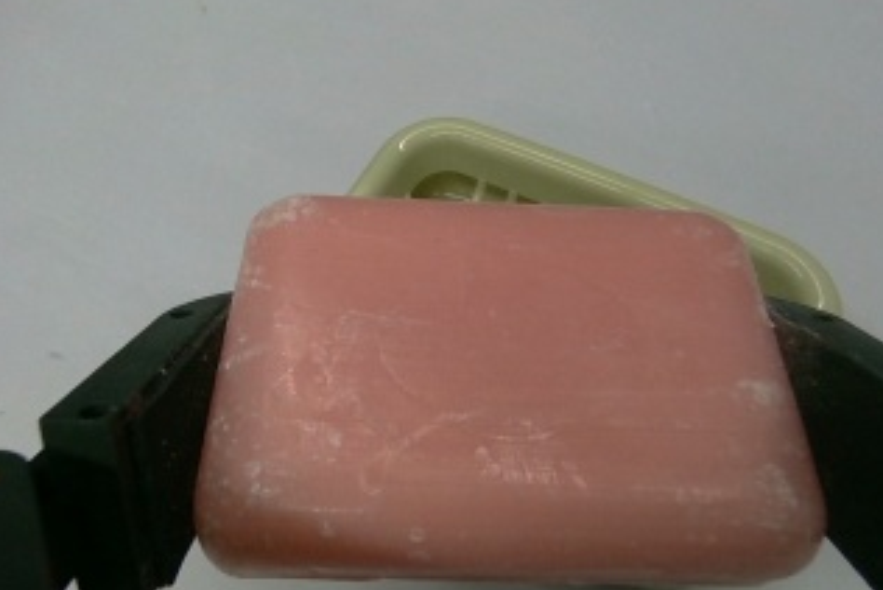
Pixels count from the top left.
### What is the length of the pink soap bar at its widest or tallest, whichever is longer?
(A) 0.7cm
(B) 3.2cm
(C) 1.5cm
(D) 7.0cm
D

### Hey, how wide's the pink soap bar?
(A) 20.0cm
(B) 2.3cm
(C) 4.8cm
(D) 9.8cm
C

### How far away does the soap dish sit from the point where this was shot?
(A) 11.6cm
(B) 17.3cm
B

